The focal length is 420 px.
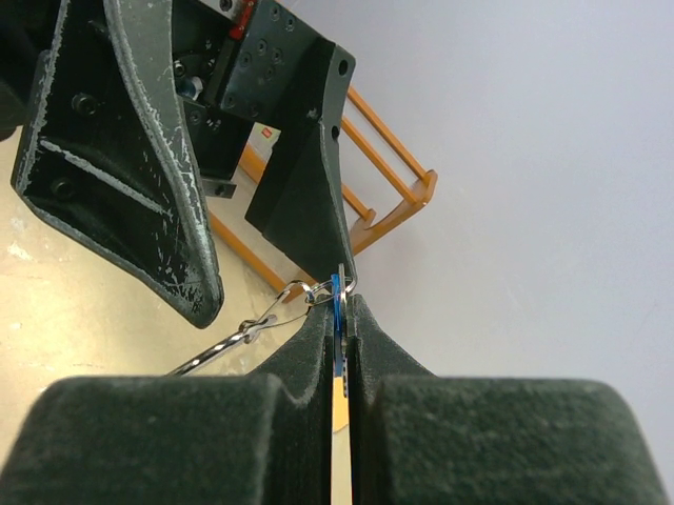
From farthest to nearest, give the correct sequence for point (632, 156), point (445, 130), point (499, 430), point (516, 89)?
point (445, 130) → point (516, 89) → point (632, 156) → point (499, 430)

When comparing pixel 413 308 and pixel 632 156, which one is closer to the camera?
pixel 632 156

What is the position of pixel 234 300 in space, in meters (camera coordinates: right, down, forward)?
(-0.165, 0.064, 0.623)

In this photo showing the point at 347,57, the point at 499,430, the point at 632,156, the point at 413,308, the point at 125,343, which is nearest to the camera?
the point at 499,430

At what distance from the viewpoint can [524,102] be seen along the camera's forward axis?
23.60 inches

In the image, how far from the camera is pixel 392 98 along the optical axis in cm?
71.4

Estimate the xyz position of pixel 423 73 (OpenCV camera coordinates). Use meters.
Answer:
(0.132, -0.305, 0.678)

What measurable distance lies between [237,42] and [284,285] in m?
0.524

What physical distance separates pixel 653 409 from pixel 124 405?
2.277ft

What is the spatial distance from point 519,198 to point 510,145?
80 mm

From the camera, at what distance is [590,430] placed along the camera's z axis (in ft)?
0.102

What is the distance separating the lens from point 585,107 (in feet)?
1.836

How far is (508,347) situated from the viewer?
25.44 inches

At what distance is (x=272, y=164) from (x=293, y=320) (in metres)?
0.484

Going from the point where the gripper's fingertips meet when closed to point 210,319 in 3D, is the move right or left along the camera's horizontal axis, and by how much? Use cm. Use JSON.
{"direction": "left", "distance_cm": 3.9}

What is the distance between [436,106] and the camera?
0.672 m

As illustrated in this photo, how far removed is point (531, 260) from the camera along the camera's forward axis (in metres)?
0.615

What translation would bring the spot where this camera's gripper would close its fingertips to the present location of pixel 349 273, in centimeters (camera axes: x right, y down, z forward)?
(0.3, -0.9, 3.9)

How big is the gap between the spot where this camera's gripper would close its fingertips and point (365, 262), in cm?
63.1

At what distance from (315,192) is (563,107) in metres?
0.527

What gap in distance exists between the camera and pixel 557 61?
574mm

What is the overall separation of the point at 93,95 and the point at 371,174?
0.623 meters

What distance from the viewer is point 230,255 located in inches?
26.05

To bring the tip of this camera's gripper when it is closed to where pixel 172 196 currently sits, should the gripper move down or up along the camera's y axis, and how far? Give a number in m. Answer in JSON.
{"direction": "up", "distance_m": 0.034}

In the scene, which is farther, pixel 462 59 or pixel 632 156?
pixel 462 59

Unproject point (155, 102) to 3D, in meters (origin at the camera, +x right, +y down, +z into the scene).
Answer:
(-0.056, -0.046, 0.121)

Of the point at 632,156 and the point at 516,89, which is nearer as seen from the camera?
the point at 632,156
